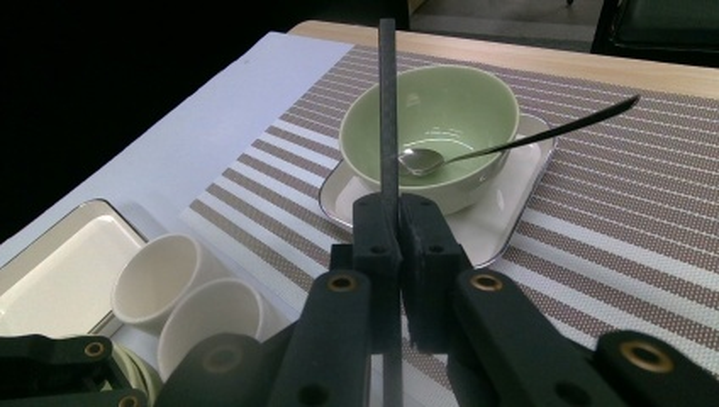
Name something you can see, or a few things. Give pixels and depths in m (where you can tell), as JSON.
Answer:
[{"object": "green bowl", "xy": [428, 119], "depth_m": 0.299}, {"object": "white square plate", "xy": [507, 228], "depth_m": 0.247}, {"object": "thin black chopstick", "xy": [387, 111]}]

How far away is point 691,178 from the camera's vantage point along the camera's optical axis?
243 mm

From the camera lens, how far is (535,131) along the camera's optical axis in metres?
0.290

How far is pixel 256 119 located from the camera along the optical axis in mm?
424

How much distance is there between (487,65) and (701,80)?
0.171m

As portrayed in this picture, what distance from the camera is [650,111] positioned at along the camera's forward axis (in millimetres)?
285

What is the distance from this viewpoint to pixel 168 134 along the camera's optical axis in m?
0.456

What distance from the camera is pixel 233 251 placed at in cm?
31.1

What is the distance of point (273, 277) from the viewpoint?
28.4 centimetres

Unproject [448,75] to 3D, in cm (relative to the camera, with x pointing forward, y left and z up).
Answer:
(27.8, -6.8, 9.6)

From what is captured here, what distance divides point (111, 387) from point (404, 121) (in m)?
0.251

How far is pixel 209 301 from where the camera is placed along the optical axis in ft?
0.708

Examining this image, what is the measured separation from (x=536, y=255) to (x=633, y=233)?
0.060 metres

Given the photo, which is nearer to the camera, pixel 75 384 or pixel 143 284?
pixel 75 384

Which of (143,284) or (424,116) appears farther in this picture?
(424,116)

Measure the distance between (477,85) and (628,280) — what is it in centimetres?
15.9

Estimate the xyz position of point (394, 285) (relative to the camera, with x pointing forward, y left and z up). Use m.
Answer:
(0.080, -0.008, -0.018)
